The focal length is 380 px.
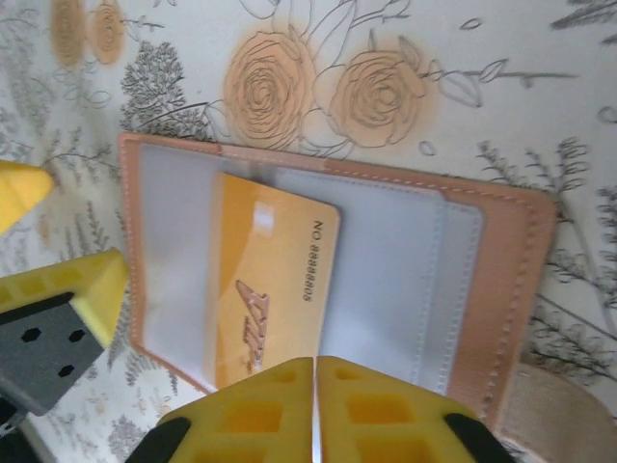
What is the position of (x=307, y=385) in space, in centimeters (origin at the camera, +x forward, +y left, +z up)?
(7.6, 0.1, -3.1)

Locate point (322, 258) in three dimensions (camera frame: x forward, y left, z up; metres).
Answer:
(0.118, -0.003, -0.009)

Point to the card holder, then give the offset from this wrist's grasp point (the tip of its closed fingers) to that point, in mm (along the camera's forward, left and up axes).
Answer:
(482,280), offset (0, -41, 23)

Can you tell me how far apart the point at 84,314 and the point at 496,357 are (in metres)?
0.15

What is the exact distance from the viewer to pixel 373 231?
4.24 inches

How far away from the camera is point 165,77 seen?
15.5 centimetres

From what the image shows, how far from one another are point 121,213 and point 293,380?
151 millimetres

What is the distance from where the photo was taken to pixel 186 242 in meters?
0.16

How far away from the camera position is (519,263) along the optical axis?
88 millimetres

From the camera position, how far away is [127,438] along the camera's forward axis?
0.732 ft

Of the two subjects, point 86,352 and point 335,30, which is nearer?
point 335,30

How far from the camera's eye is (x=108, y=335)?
16.1cm

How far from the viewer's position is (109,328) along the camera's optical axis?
161mm

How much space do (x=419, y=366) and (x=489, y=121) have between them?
67 millimetres

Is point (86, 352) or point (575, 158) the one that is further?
point (86, 352)

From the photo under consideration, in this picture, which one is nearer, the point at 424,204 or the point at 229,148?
the point at 424,204

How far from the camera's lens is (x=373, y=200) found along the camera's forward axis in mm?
107

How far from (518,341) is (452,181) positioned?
0.04 m
